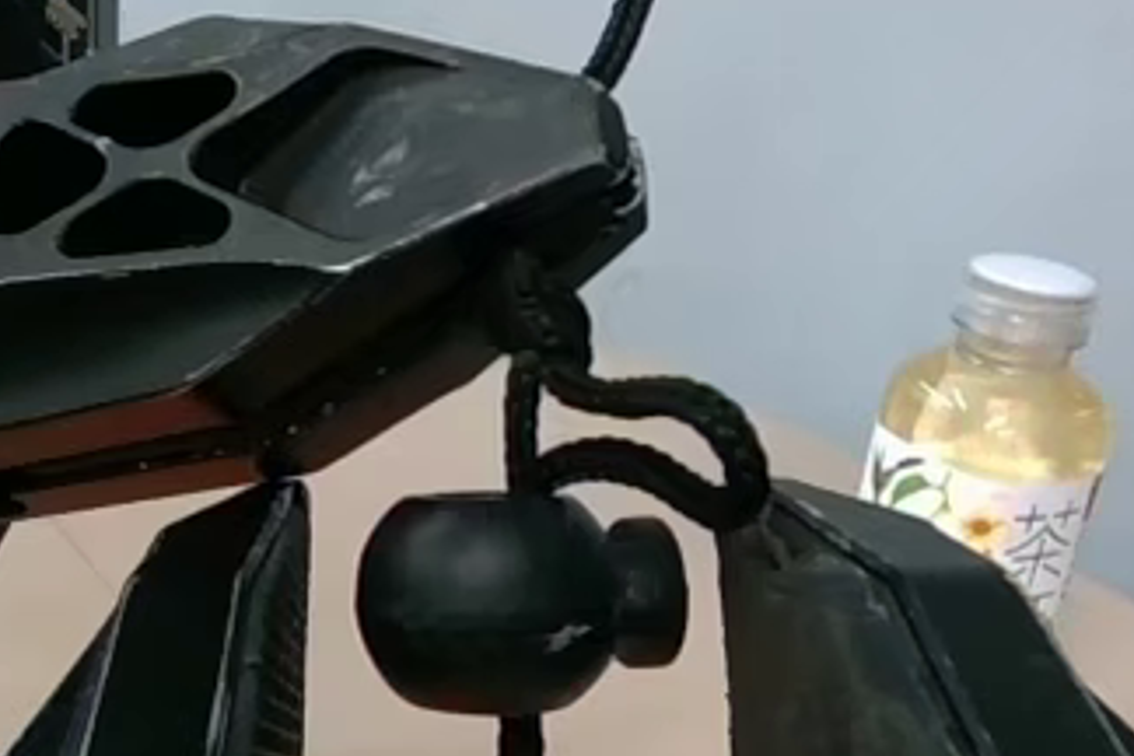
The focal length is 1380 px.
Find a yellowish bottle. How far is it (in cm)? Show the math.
Position in the image: (988, 446)
Edges: (891, 389), (1107, 458)
Size in the image = sqrt((1107 - 891)**2 + (458 - 389)**2) = 227 px
Actual size ~ 6.4 cm
Distance from the camera = focal length * actual size / size in the image = 1380 * 6.4 / 227 = 38.9 cm
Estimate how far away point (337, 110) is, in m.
0.090
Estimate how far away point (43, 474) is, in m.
0.102
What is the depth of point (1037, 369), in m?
0.404
